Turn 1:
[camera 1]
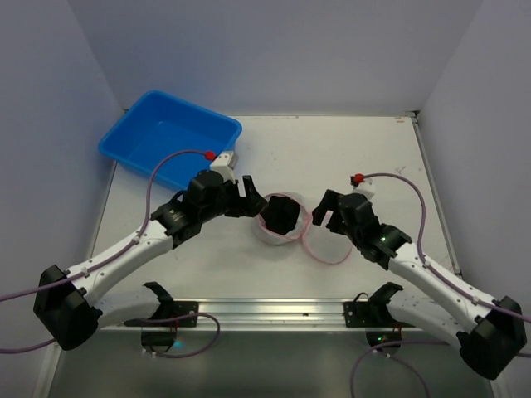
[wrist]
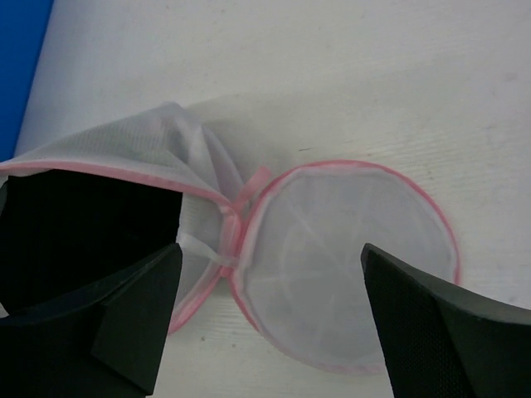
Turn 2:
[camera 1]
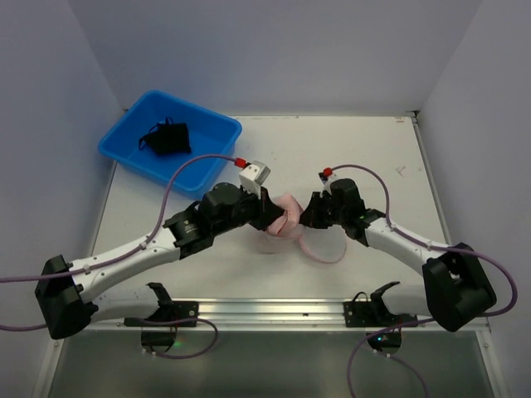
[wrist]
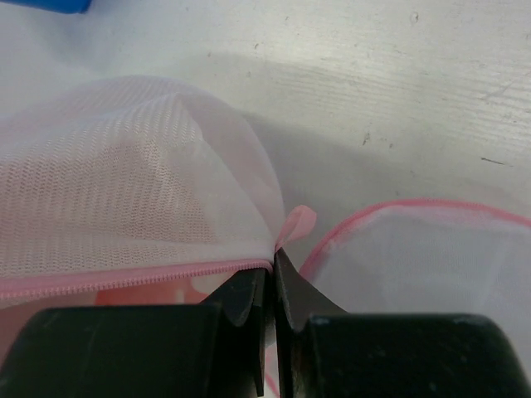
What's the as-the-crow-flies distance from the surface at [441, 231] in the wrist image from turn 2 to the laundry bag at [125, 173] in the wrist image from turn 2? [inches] 6.0
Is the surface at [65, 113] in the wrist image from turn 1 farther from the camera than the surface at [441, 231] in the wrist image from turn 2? yes
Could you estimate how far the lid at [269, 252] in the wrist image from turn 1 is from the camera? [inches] 10.9
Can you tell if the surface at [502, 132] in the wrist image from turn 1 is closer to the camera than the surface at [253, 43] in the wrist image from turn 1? yes
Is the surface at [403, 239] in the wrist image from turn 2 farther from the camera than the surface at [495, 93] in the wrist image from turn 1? no
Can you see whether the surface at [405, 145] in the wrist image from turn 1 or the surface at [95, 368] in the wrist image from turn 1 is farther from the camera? surface at [405, 145] in the wrist image from turn 1
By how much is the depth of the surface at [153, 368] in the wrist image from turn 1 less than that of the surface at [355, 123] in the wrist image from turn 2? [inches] 2.9
